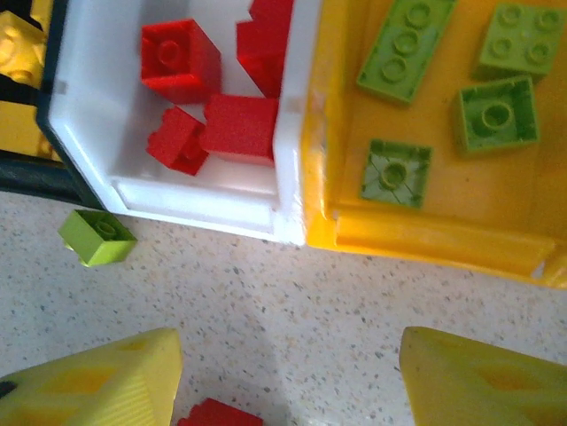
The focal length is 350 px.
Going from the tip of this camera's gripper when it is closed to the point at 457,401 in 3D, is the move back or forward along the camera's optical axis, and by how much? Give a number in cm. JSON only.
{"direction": "back", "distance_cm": 2.9}

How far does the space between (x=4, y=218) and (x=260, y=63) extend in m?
0.238

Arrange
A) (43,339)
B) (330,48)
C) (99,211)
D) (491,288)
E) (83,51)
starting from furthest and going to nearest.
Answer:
(43,339), (99,211), (491,288), (83,51), (330,48)

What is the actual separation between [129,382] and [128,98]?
17.2 cm

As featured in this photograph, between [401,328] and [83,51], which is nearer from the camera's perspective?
[83,51]

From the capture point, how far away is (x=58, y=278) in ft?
0.825

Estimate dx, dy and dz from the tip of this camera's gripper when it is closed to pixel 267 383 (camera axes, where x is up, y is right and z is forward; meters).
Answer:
(-0.067, -0.012, 0.117)

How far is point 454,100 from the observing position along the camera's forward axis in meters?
0.180

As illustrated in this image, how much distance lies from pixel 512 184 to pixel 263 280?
148 mm

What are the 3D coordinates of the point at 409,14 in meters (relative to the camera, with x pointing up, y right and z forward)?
(0.110, 0.068, 0.188)

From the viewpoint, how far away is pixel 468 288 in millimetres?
186

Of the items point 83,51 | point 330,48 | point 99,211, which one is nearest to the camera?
point 330,48

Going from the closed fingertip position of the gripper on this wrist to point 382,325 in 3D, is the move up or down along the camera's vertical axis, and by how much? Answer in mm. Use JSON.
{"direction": "down", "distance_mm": 27}

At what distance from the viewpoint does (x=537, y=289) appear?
0.178 meters

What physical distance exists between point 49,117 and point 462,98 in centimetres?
20.2

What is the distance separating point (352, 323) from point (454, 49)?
164mm

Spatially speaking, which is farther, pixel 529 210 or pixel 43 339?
pixel 43 339

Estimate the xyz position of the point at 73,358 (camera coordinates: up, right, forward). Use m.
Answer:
(-0.030, -0.044, 0.072)

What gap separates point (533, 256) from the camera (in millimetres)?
145

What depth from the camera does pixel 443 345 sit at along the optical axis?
0.253ft

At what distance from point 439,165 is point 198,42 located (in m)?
0.147

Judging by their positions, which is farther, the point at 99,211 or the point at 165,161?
the point at 99,211

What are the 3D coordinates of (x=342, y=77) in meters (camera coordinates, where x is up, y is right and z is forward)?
(0.057, 0.024, 0.142)

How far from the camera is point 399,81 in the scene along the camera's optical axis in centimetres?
18.7

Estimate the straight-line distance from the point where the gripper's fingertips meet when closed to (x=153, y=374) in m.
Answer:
0.035

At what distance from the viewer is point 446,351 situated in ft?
0.244

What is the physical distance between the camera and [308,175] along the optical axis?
0.140 meters
